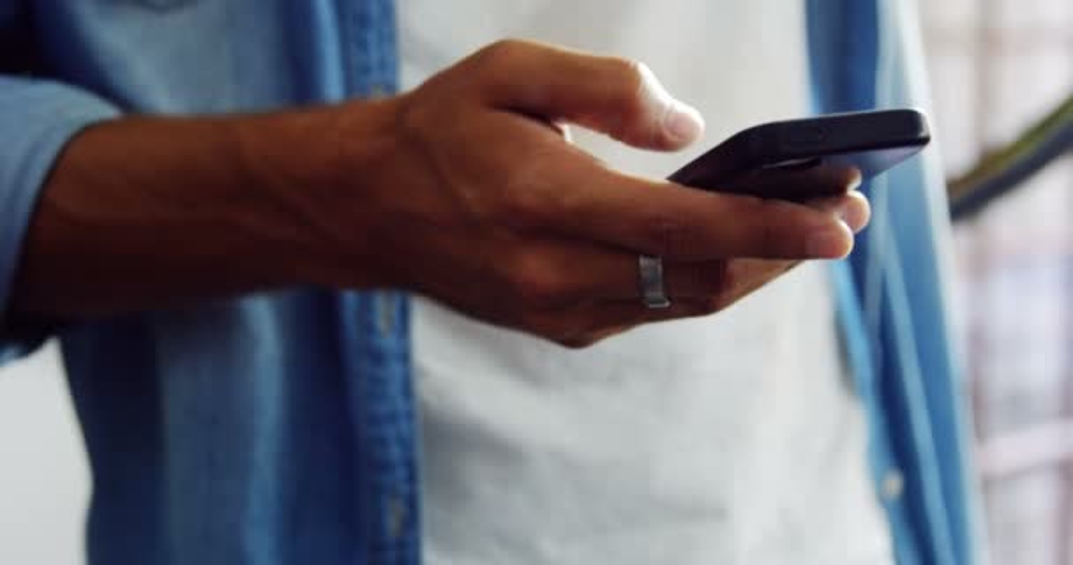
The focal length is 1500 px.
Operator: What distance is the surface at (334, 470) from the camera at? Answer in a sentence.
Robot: It's roughly 28 inches from the lens.
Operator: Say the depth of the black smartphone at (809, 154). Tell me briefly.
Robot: Depth: 20 inches.
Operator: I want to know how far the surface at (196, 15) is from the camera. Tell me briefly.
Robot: 27 inches from the camera.
